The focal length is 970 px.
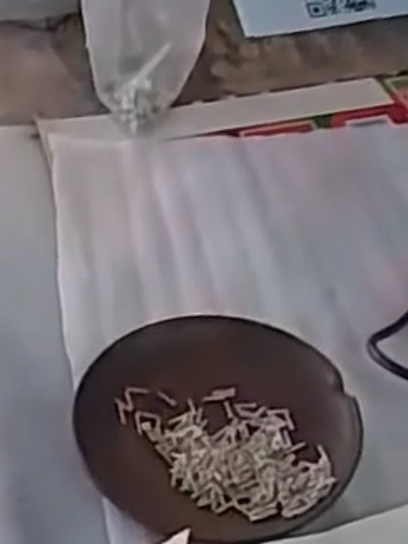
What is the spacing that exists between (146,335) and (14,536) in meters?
0.109

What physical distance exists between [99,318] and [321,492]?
0.447ft

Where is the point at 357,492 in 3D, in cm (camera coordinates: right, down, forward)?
(6.0, 8.6, 39.7)

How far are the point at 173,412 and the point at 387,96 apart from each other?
0.306 metres

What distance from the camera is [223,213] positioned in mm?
541

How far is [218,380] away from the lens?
0.441 meters

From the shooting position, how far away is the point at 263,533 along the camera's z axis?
38.0 centimetres

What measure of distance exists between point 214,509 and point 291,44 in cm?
40.2

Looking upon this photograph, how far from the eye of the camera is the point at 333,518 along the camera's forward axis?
0.388 meters

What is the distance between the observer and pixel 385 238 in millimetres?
521

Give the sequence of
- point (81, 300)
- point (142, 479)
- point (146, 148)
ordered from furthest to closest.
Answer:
point (146, 148), point (81, 300), point (142, 479)

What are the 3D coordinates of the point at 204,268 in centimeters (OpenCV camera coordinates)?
(0.0, -0.2, 51.0)

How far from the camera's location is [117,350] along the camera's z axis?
44.0cm

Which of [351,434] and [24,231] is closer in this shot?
[351,434]

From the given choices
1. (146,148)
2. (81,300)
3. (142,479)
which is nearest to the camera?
(142,479)

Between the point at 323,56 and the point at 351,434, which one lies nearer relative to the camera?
the point at 351,434

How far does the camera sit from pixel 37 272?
48.9cm

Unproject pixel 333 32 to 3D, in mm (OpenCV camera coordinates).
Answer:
(96, -176, 711)

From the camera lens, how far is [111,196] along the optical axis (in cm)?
54.6

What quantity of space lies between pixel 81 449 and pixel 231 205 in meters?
0.192

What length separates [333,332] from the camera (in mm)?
478

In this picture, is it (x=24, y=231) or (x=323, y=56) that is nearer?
(x=24, y=231)

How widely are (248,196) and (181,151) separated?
0.058 m
